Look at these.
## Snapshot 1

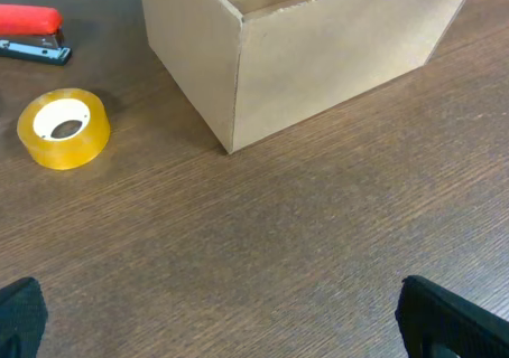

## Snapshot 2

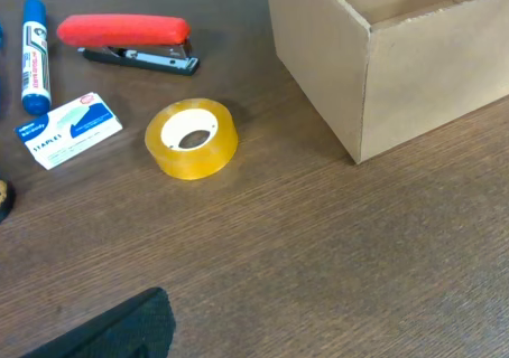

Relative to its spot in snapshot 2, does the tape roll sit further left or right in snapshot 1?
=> Left
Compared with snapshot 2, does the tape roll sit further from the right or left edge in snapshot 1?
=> Right
